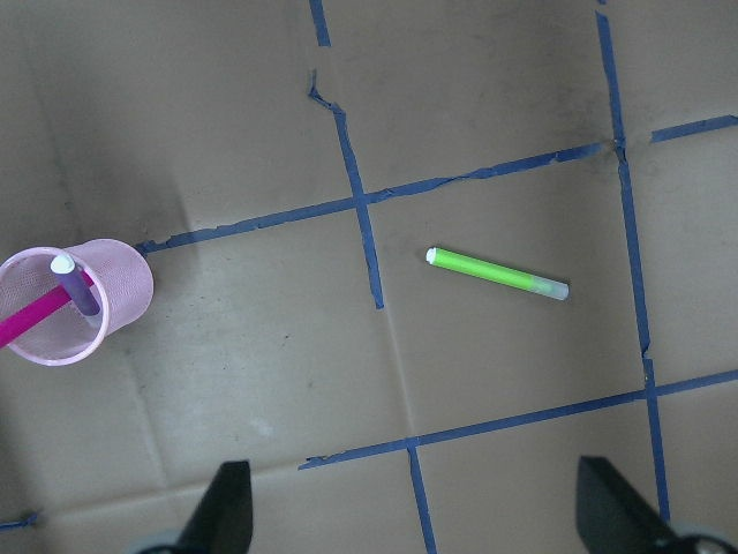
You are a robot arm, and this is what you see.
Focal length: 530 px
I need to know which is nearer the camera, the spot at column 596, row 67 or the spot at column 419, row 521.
spot at column 596, row 67

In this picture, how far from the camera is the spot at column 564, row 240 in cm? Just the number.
49.1

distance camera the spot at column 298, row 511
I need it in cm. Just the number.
53.4

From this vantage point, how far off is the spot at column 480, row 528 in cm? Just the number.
54.1

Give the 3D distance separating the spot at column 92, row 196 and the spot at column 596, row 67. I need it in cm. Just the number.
46.2

